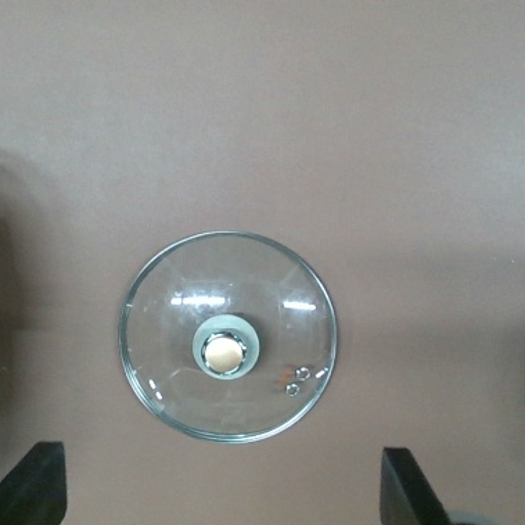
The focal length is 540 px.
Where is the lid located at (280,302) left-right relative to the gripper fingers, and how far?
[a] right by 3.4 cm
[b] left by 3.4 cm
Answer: [a]
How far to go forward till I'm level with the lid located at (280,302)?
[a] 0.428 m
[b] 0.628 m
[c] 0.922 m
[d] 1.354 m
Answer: [a]
